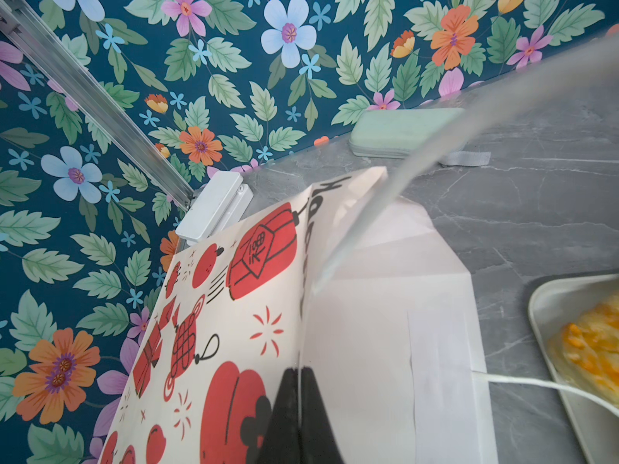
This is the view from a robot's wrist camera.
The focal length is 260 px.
true distance the point at (259, 79) to the point at (556, 21) = 19.0 inches
farther item, the point at (556, 21) vs the point at (458, 245) = the point at (556, 21)
camera depth of the point at (259, 79) = 18.0 inches
lens-to-point at (573, 145) distance = 13.4 inches
depth at the point at (225, 176) = 18.5 inches
